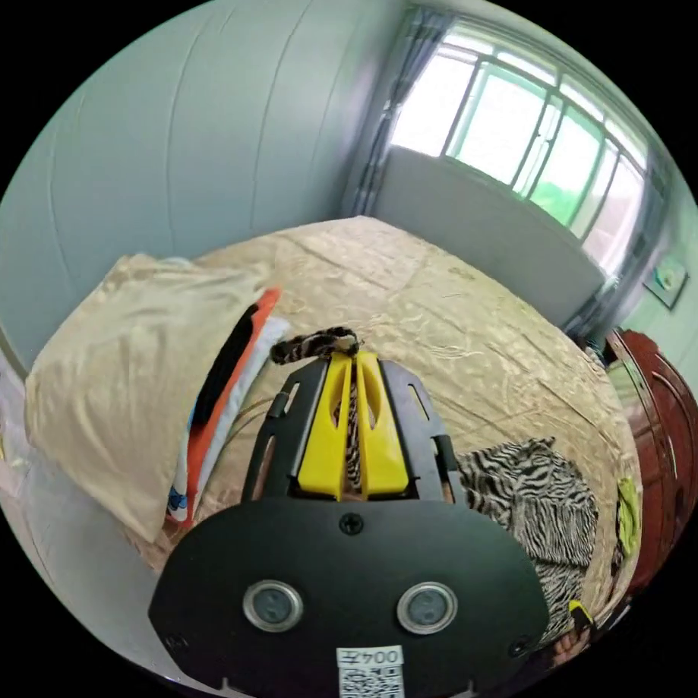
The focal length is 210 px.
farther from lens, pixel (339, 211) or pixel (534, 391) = Pixel (339, 211)
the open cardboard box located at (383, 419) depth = Not found
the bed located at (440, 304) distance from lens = 74 centimetres
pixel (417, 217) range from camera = 199 centimetres
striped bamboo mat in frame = No
